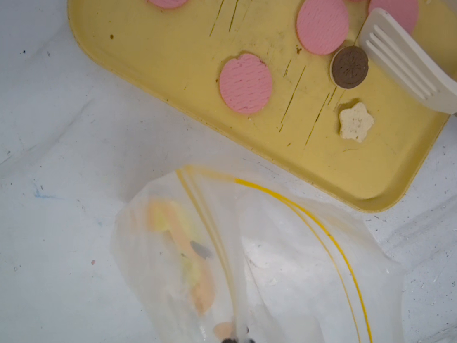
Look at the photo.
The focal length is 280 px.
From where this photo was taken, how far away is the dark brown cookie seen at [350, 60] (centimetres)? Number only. 22.4
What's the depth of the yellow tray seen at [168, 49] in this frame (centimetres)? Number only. 21.1
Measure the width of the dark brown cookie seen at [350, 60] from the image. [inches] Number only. 1.3
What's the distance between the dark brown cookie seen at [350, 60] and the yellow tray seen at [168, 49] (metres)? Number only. 0.144
